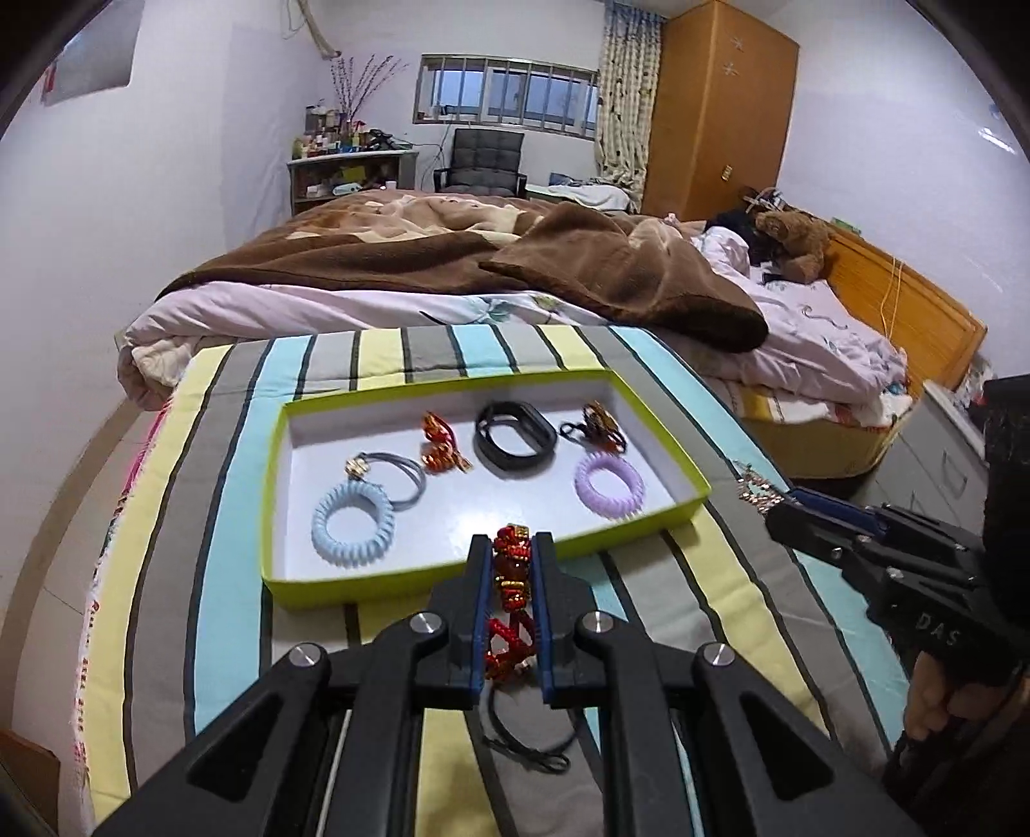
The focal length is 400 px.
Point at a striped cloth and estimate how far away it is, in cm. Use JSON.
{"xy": [738, 597], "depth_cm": 21.8}
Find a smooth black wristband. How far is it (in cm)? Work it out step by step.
Pixel: (534, 428)
Edge pixels: (476, 436), (557, 436)
Apparent span = 557 - 476 = 81 px
Real span ≈ 5.9 cm
Distance = focal length * real span / apparent span = 400 * 5.9 / 81 = 29.1 cm
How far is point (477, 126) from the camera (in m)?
1.944
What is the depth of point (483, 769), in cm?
13.8
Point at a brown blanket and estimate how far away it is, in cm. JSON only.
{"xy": [627, 268], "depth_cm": 63.9}
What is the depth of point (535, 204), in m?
1.393
